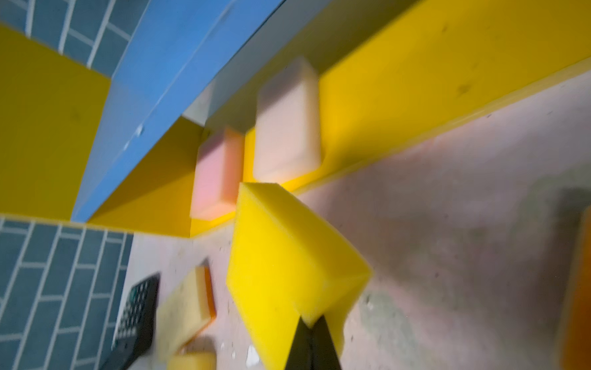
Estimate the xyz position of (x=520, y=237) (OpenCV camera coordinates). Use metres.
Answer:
(0.125, 0.027, 0.115)

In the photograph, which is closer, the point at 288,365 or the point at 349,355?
the point at 288,365

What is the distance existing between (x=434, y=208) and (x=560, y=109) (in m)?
0.082

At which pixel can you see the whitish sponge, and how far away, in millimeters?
(286,126), 213 millimeters

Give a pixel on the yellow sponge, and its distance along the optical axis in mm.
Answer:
(289, 264), 92 mm

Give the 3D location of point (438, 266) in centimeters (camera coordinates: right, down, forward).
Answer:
(9.3, 4.9, 13.7)

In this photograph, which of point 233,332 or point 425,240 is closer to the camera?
point 425,240

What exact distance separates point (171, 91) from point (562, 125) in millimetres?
211

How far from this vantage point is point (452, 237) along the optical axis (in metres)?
0.136

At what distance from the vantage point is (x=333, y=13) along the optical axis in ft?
0.846

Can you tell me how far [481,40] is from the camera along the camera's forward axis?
0.144m

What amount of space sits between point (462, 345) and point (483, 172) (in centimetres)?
9.8

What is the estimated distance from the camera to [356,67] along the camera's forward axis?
21.1 cm

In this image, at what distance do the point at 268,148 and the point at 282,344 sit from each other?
6.43 inches

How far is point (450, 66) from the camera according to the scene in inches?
6.03

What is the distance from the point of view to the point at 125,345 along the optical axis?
1.231 ft

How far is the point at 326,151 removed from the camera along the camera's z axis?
0.686ft

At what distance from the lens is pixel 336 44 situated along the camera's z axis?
0.240 m

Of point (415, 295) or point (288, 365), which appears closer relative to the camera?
point (288, 365)
